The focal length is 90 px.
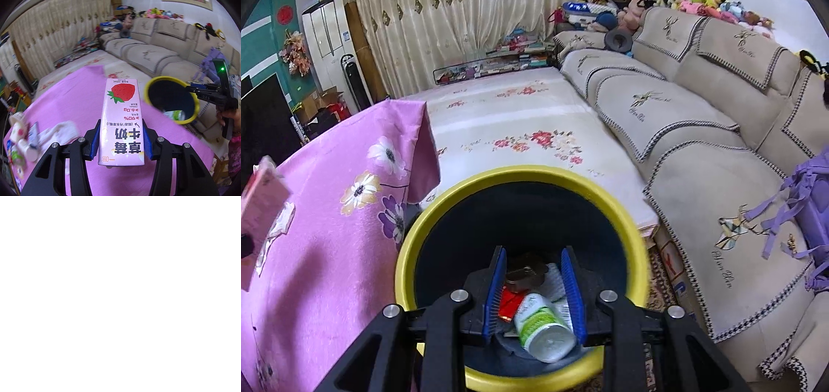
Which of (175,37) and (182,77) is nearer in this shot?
(182,77)

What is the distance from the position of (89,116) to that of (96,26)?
8.715ft

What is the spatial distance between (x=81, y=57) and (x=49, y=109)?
209.3 centimetres

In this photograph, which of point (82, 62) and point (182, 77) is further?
point (82, 62)

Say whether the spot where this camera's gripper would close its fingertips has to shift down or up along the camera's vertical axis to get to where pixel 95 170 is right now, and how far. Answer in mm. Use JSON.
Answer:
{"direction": "down", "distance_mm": 107}

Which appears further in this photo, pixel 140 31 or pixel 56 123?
pixel 140 31

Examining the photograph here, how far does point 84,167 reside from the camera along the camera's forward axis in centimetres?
4.6

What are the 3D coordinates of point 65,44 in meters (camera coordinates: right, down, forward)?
(-1.501, -1.517, 1.920)

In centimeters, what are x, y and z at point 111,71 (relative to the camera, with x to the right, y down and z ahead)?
(-11.3, -42.0, 132.6)

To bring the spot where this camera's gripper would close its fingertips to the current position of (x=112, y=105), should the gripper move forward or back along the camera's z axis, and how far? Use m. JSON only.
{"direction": "back", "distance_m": 0.022}

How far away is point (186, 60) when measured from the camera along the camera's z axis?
3.192 feet

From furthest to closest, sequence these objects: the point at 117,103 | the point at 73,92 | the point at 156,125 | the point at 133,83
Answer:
the point at 73,92 > the point at 156,125 > the point at 133,83 > the point at 117,103

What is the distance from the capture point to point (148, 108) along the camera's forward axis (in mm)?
229

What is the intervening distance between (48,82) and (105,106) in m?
2.036

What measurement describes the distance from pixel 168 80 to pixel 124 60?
118.7cm

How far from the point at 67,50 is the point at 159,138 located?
112.35 inches

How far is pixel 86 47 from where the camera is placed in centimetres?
202.3

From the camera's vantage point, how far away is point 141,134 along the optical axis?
90 mm

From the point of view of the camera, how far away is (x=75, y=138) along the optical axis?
0.613 feet

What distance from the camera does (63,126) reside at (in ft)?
0.686

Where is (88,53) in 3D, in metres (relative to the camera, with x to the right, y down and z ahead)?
(-0.781, -1.141, 2.021)

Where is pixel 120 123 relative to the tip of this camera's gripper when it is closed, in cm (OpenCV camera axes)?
(0.1, -0.9, -3.4)

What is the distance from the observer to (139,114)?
103 mm

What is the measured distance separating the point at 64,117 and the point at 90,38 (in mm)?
2692

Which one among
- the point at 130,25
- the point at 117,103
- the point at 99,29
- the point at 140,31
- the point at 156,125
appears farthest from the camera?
the point at 99,29

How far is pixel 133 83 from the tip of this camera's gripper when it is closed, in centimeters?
6.2

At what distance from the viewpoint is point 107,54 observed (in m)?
1.808
